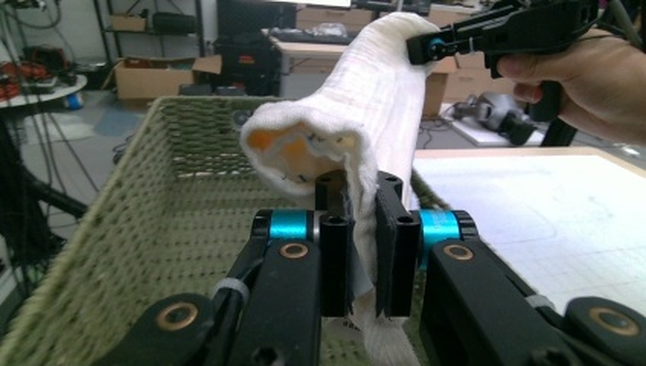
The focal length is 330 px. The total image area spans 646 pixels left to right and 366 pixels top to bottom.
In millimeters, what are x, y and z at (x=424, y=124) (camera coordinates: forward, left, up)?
(2647, -809, 471)

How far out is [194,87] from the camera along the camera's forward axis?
1.76m

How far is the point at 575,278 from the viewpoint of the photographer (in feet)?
1.22

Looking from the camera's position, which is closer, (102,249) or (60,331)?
(60,331)

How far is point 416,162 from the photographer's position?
58.7 centimetres

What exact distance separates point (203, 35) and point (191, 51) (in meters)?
0.29

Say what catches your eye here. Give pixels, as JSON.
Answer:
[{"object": "towel", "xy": [366, 130]}]

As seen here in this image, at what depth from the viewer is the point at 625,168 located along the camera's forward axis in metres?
0.65

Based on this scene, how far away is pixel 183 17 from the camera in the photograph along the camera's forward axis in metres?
2.62

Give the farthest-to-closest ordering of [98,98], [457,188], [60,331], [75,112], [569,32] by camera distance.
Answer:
[98,98] > [75,112] > [457,188] > [569,32] > [60,331]

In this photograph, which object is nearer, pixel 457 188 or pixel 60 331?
pixel 60 331

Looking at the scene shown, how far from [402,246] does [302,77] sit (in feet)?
6.50

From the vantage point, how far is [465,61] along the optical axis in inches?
114.05

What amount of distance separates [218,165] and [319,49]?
47.80 inches

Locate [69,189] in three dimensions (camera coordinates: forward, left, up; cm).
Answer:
(153.6, 119.0, -3.1)

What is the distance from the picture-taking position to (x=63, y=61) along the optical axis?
2482 millimetres

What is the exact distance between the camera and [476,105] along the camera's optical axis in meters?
2.59

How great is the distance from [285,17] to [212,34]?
1014 millimetres
